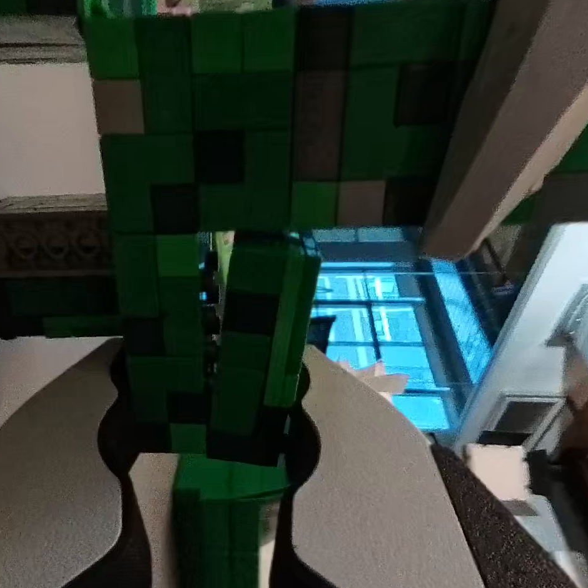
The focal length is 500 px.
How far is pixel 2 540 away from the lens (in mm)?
61

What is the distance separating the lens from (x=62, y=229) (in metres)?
0.118

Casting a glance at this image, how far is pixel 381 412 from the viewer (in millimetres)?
103

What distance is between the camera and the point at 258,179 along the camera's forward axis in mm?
88

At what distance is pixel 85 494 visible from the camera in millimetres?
72

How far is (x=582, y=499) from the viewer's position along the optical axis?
4.183 m
